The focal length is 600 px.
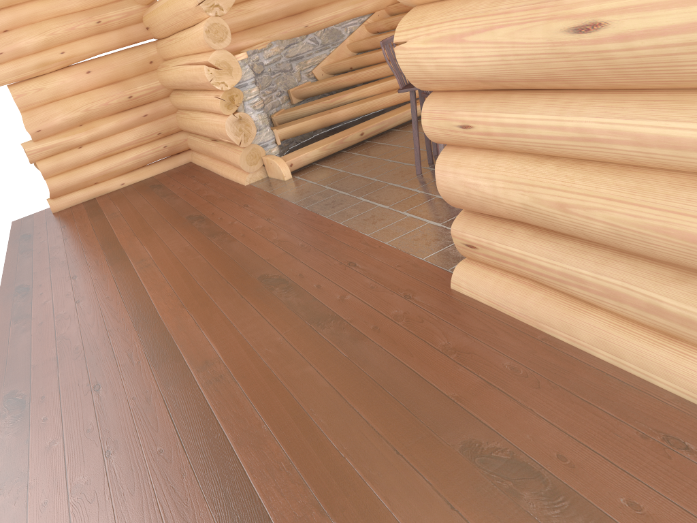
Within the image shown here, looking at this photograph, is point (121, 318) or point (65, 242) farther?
point (65, 242)

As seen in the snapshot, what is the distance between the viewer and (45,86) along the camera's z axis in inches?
357

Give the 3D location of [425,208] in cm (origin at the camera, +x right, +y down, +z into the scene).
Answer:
(65, -46, 515)

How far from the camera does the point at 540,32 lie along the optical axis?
236 cm

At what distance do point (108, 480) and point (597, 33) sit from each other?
2.92 meters

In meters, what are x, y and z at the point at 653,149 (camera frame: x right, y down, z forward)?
(1.09, -0.40, 2.16)

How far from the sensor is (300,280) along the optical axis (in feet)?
14.8

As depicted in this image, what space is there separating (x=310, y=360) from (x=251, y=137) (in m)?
4.61

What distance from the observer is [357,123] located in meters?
9.24

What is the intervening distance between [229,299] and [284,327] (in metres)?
0.83

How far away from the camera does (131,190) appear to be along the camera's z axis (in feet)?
31.1

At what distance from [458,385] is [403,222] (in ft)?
7.52

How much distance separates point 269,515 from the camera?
8.11 ft

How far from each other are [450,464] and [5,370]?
3.66 m

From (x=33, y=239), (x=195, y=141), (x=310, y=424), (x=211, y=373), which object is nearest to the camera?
(x=310, y=424)

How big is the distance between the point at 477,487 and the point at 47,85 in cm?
914

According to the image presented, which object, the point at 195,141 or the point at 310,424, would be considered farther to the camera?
the point at 195,141

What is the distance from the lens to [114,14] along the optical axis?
9.16 metres

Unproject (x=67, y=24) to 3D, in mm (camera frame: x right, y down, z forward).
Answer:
(-4163, -3498, 8927)

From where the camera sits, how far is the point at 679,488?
2.06 m

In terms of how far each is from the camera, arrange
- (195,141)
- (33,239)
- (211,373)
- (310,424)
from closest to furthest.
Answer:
(310,424) → (211,373) → (33,239) → (195,141)

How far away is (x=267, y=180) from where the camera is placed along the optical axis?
24.8 ft
